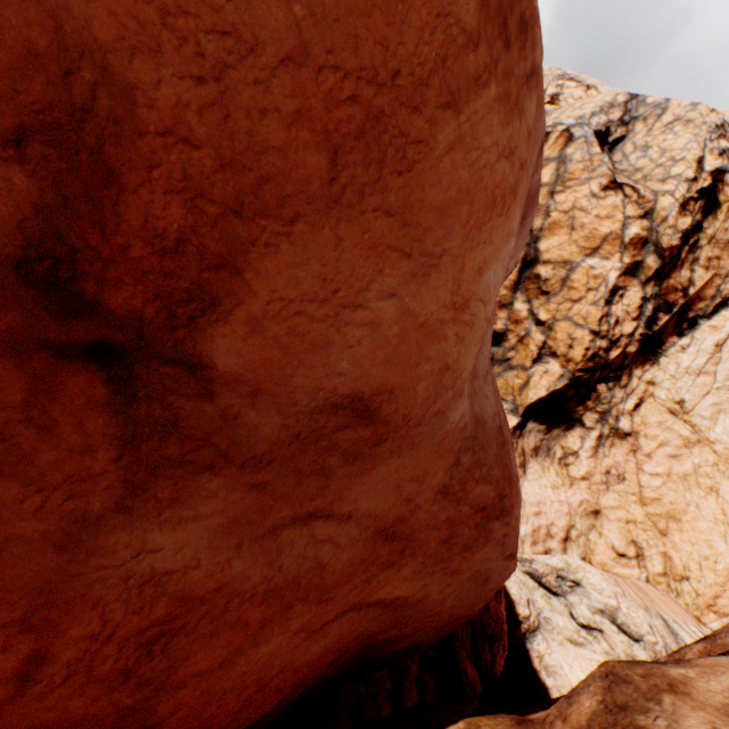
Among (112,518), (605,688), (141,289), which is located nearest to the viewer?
(141,289)

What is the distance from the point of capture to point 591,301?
18.2 metres

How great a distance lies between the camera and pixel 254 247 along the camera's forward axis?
5.16 feet

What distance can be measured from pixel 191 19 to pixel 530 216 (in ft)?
12.9

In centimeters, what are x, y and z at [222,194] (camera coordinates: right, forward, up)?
(-55, 140, 66)

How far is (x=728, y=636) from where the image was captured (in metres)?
5.66

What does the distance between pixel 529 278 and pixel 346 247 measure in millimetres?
20419

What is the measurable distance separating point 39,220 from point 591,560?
23.5m

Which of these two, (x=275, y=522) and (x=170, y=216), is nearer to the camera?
(x=170, y=216)

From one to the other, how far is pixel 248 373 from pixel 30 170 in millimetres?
1088

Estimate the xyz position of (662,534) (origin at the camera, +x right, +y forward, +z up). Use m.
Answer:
(14.71, 18.00, -8.41)

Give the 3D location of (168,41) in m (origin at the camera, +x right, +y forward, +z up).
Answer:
(-0.59, 1.10, 0.98)

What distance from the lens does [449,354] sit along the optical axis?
257cm

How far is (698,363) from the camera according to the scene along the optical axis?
62.3ft

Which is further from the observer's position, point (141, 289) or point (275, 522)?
point (275, 522)

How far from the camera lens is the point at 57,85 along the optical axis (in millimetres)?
1056

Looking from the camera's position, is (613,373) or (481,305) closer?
(481,305)

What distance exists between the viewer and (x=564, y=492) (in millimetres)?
18938

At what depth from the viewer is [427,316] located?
2.20 metres

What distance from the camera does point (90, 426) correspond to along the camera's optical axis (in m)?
1.53

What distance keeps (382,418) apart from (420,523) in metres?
1.57

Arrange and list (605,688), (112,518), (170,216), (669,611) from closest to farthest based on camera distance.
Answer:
(170,216) < (112,518) < (605,688) < (669,611)

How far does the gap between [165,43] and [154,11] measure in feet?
0.23
